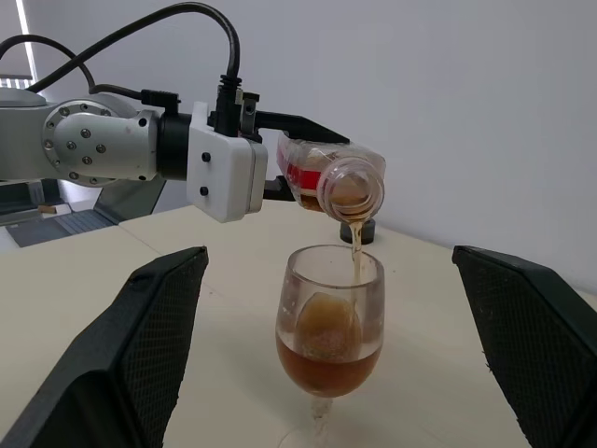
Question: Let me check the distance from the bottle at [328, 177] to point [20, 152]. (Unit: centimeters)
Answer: Roughly 18.4 cm.

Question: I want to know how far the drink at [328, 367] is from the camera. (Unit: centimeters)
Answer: Its depth is about 21.8 cm.

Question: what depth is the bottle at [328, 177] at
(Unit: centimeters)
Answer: 20.8 cm.

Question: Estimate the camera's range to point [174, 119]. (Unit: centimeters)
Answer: Roughly 23.2 cm from the viewpoint.

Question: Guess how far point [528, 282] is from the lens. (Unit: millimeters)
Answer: It's 72 mm away.

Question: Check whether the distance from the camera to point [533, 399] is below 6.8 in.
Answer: Yes

